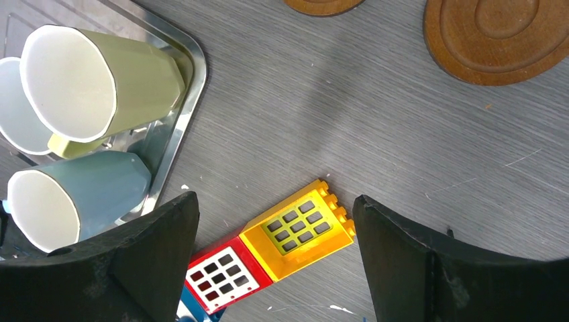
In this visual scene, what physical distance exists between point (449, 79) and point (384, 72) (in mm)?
54

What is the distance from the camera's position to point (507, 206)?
0.849 ft

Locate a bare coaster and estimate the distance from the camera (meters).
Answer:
[500, 37], 0.220 meters

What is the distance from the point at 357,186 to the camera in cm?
29.0

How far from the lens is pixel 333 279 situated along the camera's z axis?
12.95 inches

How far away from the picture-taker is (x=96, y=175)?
0.912 feet

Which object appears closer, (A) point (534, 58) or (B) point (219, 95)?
(A) point (534, 58)

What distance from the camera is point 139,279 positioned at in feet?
0.285

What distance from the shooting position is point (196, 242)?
0.365 meters

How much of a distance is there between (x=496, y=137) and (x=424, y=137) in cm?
5.7

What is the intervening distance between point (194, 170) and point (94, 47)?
165 millimetres

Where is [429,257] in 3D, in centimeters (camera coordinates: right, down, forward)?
(3.8, 2.4, 7.4)

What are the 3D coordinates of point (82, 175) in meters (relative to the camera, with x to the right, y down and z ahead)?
(-0.184, 0.010, 0.266)

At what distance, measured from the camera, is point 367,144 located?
0.276m

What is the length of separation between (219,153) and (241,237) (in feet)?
0.308

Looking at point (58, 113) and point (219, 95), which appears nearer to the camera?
point (58, 113)

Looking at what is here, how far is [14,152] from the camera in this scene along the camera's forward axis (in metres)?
0.405

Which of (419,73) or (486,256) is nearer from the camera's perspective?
(486,256)

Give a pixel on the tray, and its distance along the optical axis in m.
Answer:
(194, 67), 0.297 m
